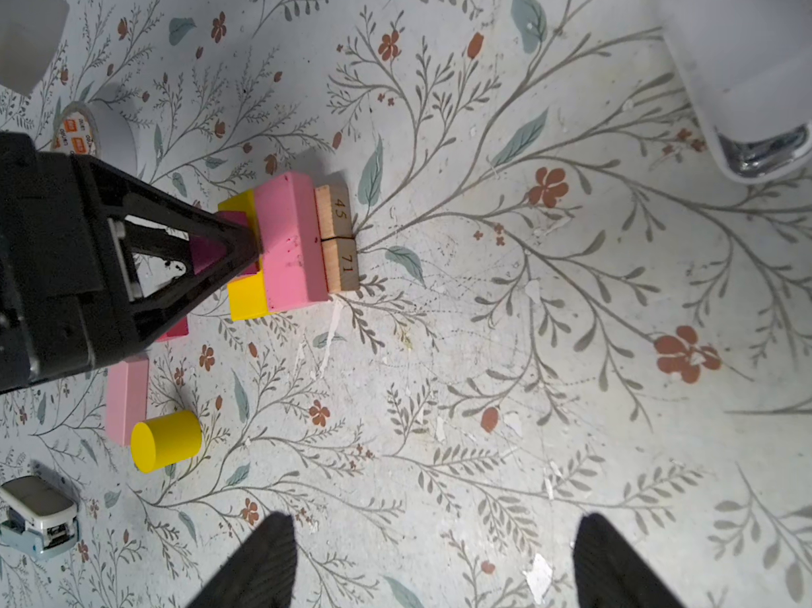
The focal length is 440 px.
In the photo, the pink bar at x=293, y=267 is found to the left of the gripper.
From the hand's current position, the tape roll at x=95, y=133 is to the left.
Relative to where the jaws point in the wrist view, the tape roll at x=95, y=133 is 3.4 cm up.
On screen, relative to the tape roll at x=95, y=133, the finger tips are lower.
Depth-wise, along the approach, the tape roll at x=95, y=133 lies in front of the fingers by 27.3 cm.
